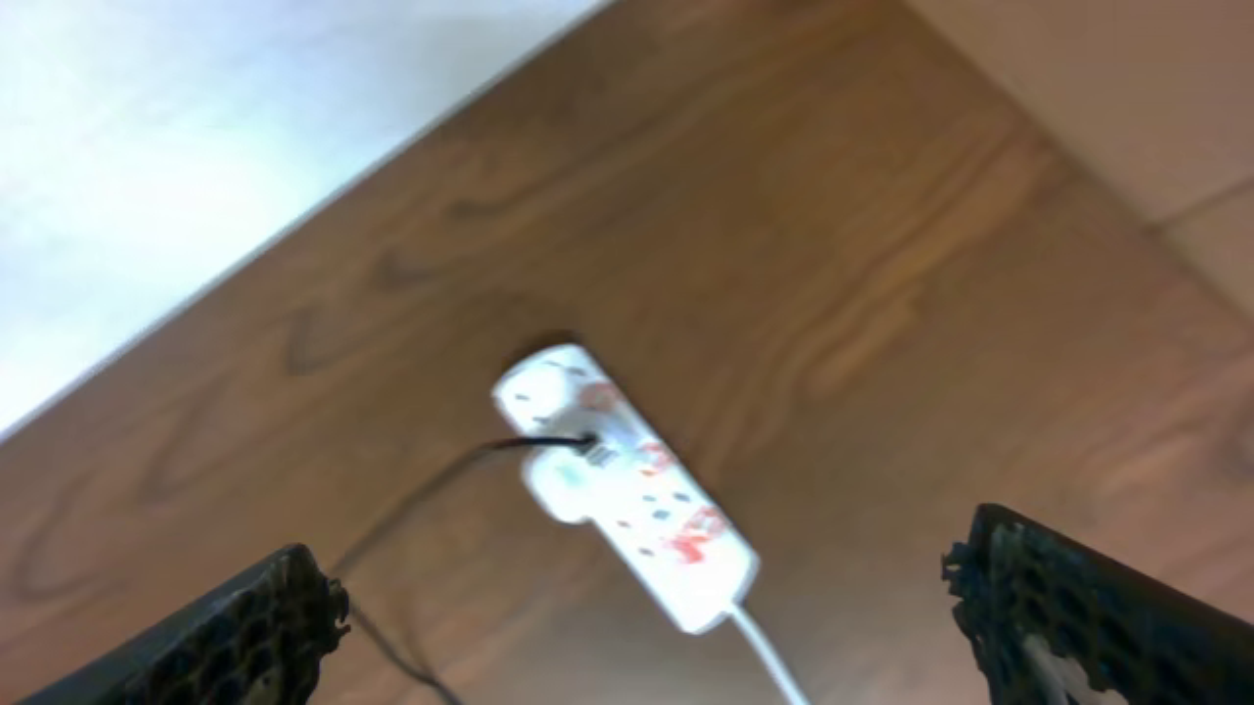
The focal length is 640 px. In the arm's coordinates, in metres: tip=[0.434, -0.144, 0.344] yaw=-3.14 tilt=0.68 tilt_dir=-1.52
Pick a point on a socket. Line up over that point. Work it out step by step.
Socket: pixel (627, 488)
Going straight down, the gripper lands at: (640, 530)
Error right in the picture ≈ -0.009 m
Error up in the picture ≈ 0.026 m
Picture right, in the arm's axes = (cos(yaw), sin(yaw)) = (cos(-3.14), sin(-3.14)) = (-1.000, -0.002)
Picture up, in the arm's axes = (-sin(yaw), cos(yaw)) = (0.002, -1.000)
Move = error right * picture right + error up * picture up = -0.009 * (-1.000, -0.002) + 0.026 * (0.002, -1.000) = (0.009, -0.026) m
Goal = tip + move = (0.434, -0.144) + (0.009, -0.026) = (0.443, -0.170) m
Distance to move = sqrt(0.009^2 + (-0.026)^2) = 0.028 m
Lined up before moving (within 0.02 m)? 0.028 >= 0.02, so no
